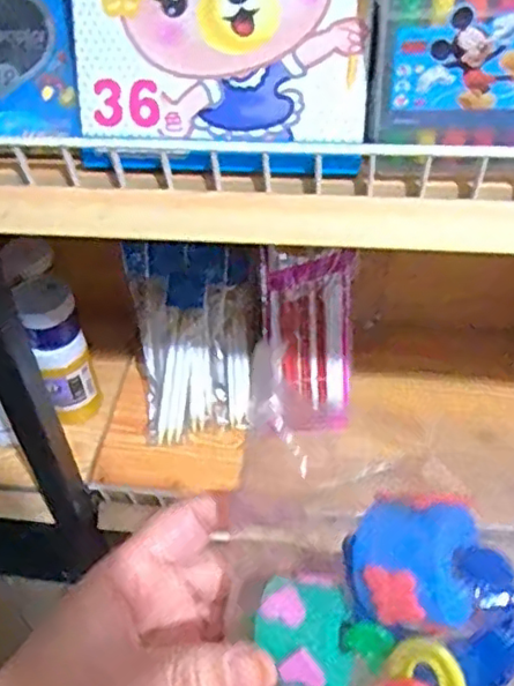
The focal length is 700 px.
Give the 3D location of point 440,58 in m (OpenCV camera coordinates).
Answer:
(0.095, -0.148, 0.368)

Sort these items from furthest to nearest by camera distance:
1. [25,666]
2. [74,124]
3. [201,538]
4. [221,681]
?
[74,124] > [201,538] > [25,666] > [221,681]

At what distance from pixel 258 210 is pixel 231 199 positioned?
18 millimetres

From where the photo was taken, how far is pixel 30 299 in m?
0.693

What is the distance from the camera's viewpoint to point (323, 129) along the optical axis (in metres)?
0.404

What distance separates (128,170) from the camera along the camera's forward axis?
0.428 meters

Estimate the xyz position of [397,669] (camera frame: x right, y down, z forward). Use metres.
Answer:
(0.049, 0.113, 0.241)

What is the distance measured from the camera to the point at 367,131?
399mm

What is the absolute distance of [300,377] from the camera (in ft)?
2.517

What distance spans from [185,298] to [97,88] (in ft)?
1.205

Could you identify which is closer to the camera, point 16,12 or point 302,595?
point 302,595

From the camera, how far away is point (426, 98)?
38.1cm

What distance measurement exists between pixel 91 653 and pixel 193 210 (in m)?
0.273

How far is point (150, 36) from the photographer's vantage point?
15.72 inches

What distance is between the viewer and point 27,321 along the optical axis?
681mm

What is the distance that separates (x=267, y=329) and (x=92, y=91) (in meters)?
0.389

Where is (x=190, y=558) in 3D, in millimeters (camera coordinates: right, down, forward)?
(-28, 89, 286)

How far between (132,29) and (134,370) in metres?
0.490

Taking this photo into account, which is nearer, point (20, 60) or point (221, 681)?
point (221, 681)

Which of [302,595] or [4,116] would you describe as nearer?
[302,595]

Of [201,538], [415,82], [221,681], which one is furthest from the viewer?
[415,82]

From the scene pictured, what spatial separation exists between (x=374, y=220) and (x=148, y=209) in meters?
0.140

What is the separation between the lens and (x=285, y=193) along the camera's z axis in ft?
1.401
